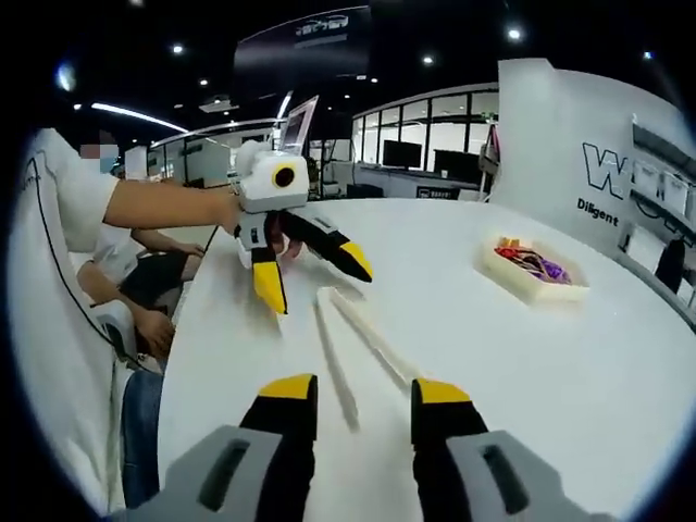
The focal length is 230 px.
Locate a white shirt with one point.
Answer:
(54, 315)

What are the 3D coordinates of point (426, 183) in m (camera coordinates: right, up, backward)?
(0.623, 0.856, -1.967)

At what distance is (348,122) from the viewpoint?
2.29 metres

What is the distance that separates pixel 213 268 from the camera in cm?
27.5

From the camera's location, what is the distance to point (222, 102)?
9.915 feet

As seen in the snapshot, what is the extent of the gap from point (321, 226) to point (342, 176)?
386.8 cm

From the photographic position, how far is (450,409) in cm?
7.6

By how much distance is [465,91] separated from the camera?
8.350ft

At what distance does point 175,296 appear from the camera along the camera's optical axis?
2.298ft

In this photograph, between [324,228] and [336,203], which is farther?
[336,203]

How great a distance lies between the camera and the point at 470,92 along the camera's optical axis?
8.169 feet

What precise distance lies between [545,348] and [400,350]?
15.1 centimetres

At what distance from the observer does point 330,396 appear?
13.3cm

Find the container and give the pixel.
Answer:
[534, 271]

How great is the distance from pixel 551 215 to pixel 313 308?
263.0cm

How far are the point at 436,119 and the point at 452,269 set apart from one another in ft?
14.11

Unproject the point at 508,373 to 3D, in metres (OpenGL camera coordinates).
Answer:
(0.119, -0.080, -0.144)

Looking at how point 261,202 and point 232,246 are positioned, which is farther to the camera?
point 232,246

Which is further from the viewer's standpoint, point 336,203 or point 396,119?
point 396,119
